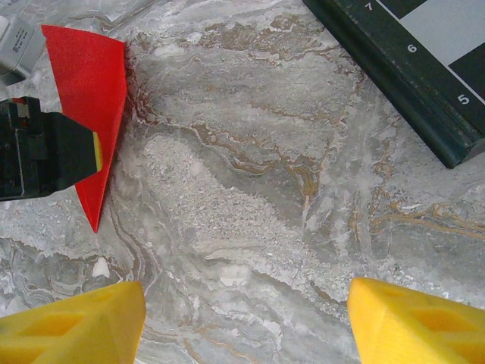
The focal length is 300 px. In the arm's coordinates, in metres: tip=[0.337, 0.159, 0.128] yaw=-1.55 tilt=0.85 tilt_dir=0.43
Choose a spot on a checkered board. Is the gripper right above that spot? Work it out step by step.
Checkered board: at (420, 48)
Going straight down, the gripper lands at: (318, 286)
Error right in the image: about 0.075 m
Error up in the image: about 0.121 m
Image right, in the arm's axes = (cos(yaw), sin(yaw)) = (cos(-1.55), sin(-1.55)) = (0.021, -1.000)
Image up, in the arm's axes = (-sin(yaw), cos(yaw)) = (1.000, 0.021)
Move = error right * image right + error up * image up = 0.075 * (0.021, -1.000) + 0.121 * (1.000, 0.021) = (0.123, -0.072) m
Goal = tip + move = (0.337, 0.159) + (0.123, -0.072) = (0.460, 0.087) m
Length of the move = sqrt(0.123^2 + (-0.072)^2) = 0.143 m
Lined up (within 0.02 m)? 0.143 >= 0.02, so no
